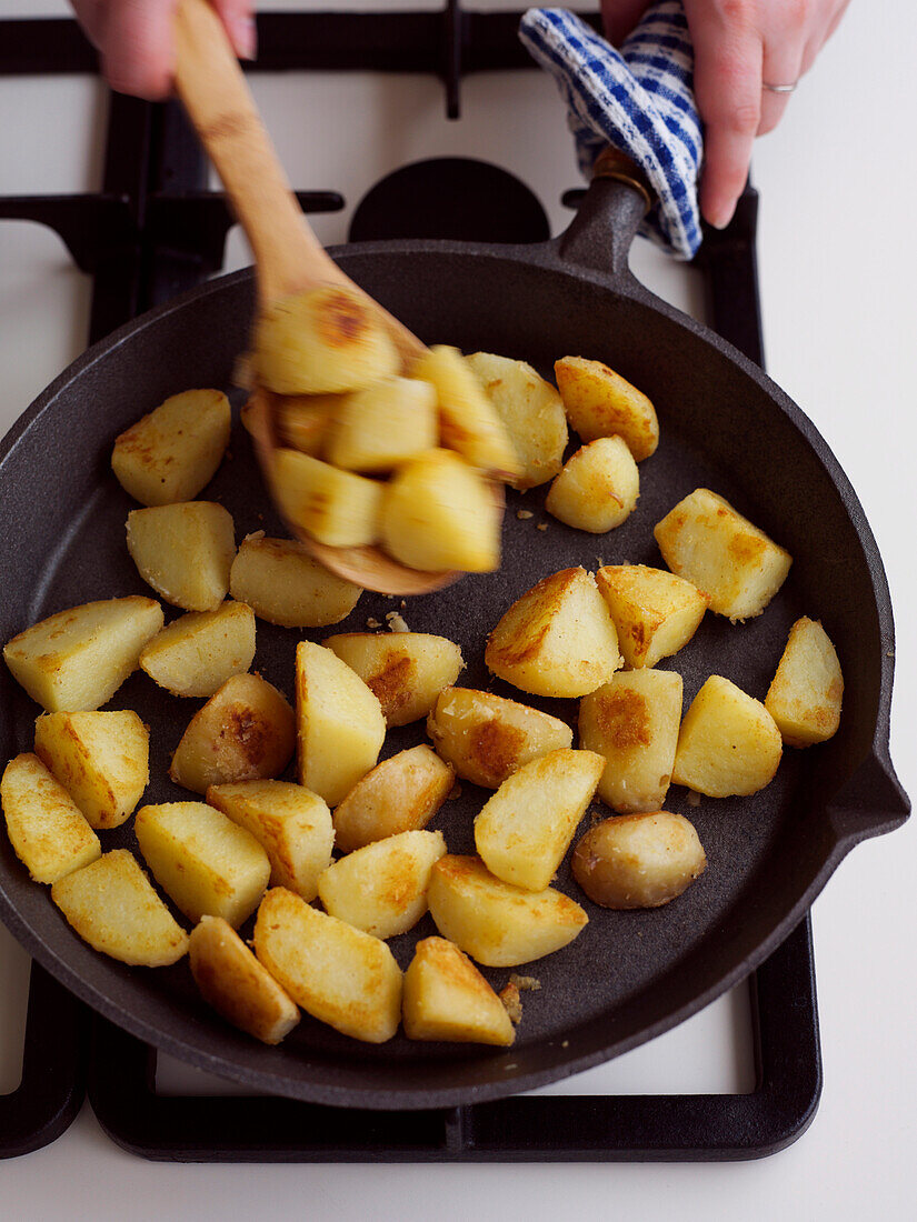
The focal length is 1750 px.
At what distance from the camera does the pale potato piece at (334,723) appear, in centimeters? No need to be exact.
Somewhere near 53 cm.
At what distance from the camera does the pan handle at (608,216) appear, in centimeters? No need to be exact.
Somewhere near 58 cm.
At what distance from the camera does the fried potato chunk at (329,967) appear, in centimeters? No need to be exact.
Somewhere near 51 cm.
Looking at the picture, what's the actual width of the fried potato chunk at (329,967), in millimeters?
Looks like 29 mm.
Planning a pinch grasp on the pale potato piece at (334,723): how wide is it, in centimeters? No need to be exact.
Just about 3 cm.
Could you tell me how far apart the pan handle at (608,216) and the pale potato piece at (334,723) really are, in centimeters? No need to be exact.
Looks like 20 cm.
